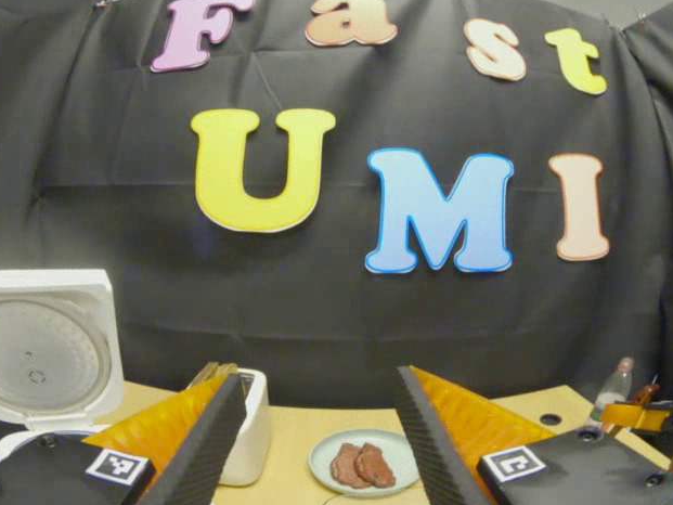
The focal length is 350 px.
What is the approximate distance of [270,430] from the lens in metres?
0.660

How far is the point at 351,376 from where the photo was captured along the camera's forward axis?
0.833 meters

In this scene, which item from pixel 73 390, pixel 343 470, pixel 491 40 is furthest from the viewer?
pixel 491 40

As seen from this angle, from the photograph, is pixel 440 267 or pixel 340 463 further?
pixel 440 267

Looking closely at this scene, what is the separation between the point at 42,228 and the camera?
2.549 ft

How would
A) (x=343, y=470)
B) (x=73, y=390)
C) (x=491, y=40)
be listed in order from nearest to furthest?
1. (x=73, y=390)
2. (x=343, y=470)
3. (x=491, y=40)

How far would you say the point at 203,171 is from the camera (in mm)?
786

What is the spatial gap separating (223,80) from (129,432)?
0.935 m

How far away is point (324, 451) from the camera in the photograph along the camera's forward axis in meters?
0.598

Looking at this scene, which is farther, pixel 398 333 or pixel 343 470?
pixel 398 333

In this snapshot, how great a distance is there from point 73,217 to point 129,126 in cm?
34.3

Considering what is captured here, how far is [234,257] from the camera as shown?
2.629 feet

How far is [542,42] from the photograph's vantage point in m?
0.723

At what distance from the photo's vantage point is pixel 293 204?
0.791 metres

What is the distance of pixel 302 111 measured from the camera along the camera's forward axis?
30.35 inches

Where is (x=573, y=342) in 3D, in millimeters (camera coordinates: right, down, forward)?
(687, 311, 802)

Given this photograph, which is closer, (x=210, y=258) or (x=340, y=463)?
(x=340, y=463)

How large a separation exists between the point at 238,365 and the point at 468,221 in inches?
27.46

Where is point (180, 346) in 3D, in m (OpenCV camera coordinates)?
(-0.407, 0.291, 0.823)

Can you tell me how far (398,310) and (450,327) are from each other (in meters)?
0.143

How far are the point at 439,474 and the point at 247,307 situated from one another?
2.544 feet

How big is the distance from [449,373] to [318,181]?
2.098 ft

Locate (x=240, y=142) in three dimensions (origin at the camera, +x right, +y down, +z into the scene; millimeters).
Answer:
(-234, -302, 780)
